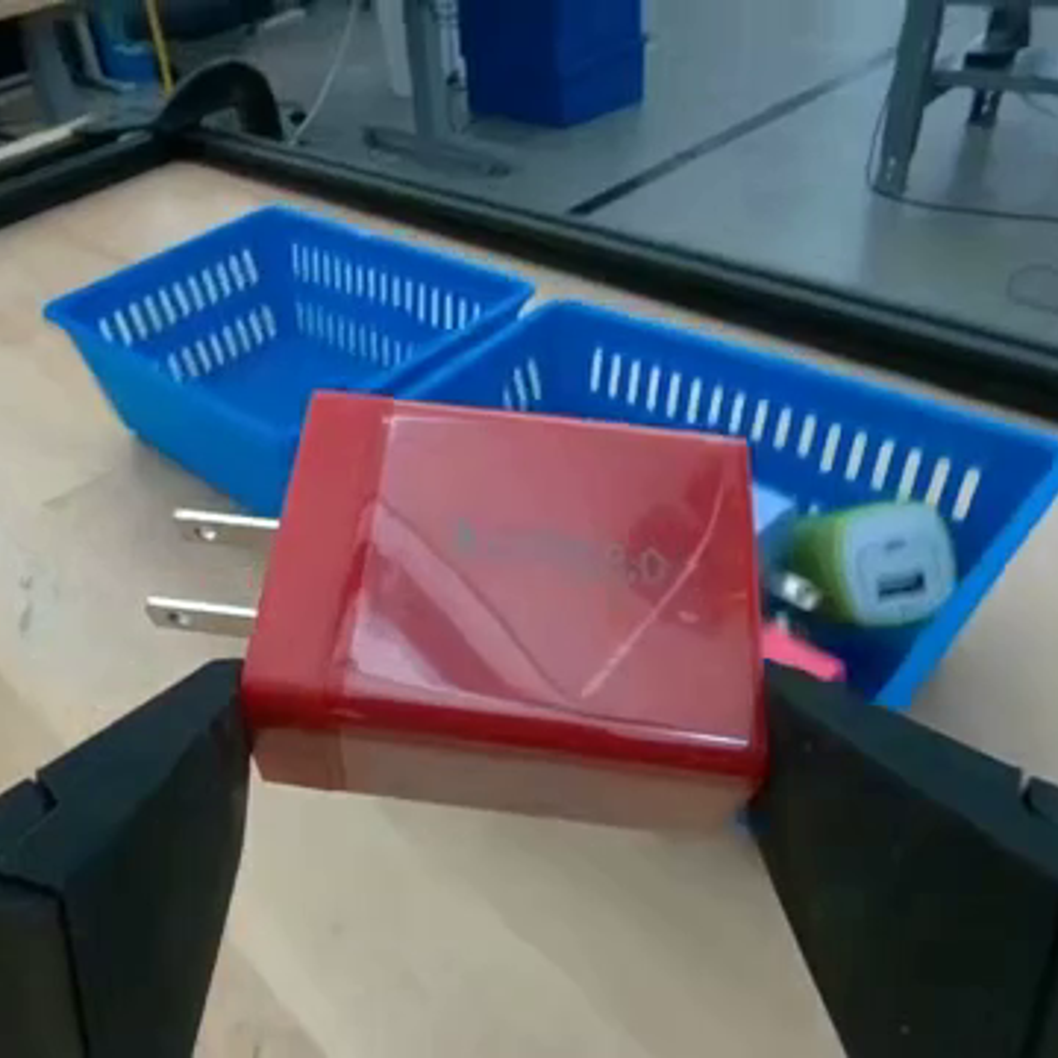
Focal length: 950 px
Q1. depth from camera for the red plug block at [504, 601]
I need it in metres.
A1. About 0.101 metres

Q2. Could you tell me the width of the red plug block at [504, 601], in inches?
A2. About 2.1 inches

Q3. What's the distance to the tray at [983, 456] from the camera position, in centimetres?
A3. About 23.0 centimetres

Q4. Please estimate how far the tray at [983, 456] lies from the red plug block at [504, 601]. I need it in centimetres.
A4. About 18.6 centimetres

